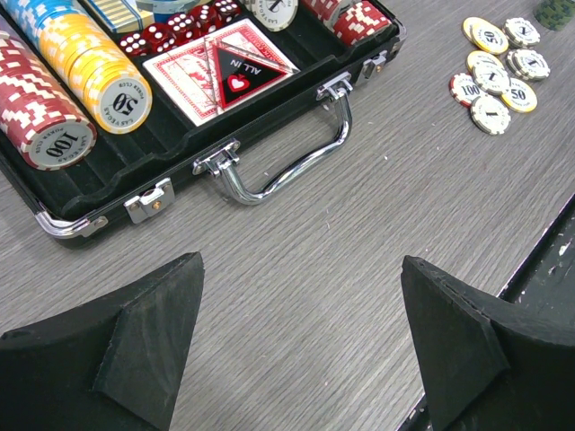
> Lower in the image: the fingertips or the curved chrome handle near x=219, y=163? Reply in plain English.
The fingertips are lower in the image.
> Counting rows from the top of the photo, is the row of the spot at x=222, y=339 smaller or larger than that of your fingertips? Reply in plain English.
The row number is larger for the spot at x=222, y=339.
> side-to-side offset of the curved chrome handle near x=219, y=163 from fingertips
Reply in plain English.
4.9 cm left to line up with the curved chrome handle near x=219, y=163.
